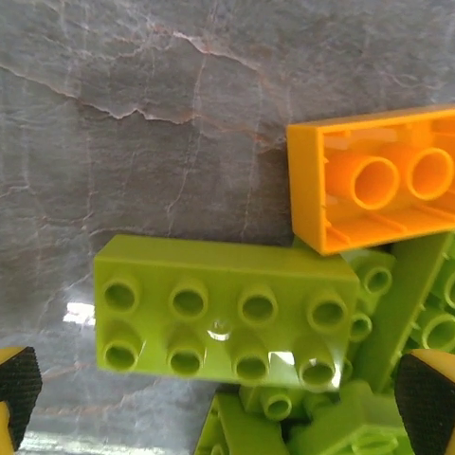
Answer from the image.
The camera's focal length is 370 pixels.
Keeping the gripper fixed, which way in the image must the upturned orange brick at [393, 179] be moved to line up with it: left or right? left
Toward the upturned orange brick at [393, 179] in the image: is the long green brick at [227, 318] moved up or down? up
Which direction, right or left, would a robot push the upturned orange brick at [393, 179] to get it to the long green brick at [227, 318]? left
